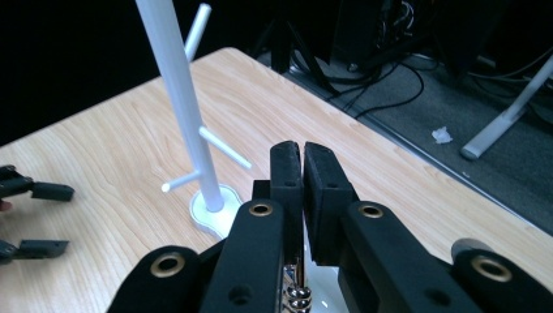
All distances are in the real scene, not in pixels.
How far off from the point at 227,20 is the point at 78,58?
0.712 m

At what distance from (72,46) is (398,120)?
135.9 centimetres

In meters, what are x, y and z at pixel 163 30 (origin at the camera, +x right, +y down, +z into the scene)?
(-0.068, -0.077, 0.172)

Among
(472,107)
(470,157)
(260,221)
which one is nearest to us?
(260,221)

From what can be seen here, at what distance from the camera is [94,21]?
890mm

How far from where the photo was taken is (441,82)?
1.581 metres

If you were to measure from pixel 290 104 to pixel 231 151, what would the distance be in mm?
248

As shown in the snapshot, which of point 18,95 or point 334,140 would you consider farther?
point 18,95

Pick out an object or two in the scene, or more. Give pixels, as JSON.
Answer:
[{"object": "thin metal chain", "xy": [296, 296]}]

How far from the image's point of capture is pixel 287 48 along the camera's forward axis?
152.6 cm

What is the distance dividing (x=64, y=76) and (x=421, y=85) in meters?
1.642

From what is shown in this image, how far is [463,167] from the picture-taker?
1206 millimetres

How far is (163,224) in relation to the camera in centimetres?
33.3

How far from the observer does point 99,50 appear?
94.4 cm

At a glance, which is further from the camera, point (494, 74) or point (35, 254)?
point (494, 74)

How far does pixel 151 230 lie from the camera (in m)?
0.329

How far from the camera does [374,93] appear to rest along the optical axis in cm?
154.0

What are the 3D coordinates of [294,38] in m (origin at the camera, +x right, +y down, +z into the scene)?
(0.093, -0.604, 1.452)
